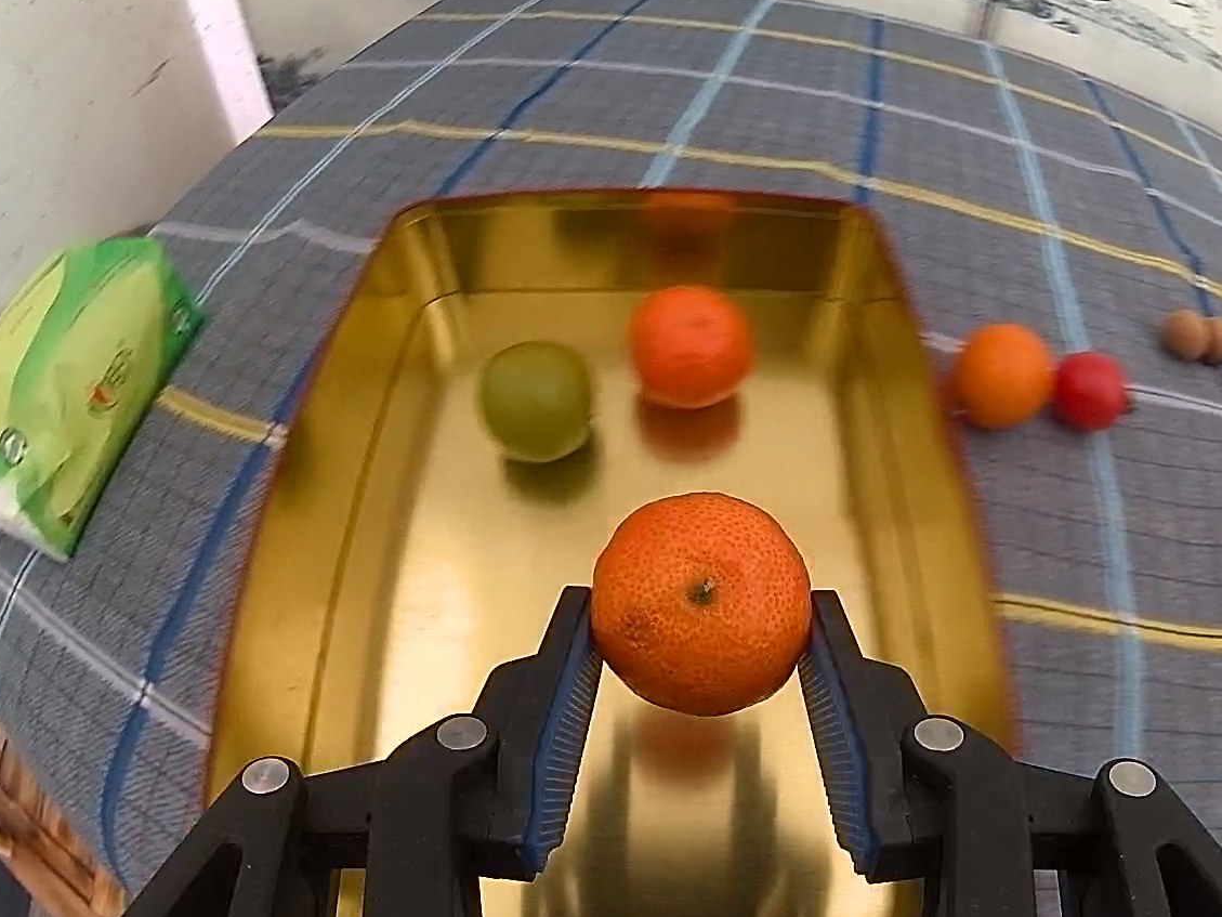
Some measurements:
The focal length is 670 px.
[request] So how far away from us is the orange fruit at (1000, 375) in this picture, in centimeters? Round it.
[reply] 21 cm from the camera.
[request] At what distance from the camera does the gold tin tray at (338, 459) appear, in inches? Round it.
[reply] It's 7 in away.
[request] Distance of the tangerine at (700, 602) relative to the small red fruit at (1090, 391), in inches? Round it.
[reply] roughly 7 in
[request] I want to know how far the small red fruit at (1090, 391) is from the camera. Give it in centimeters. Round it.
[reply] 22 cm.
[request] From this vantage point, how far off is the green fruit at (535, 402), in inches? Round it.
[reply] The camera is 8 in from the green fruit at (535, 402).
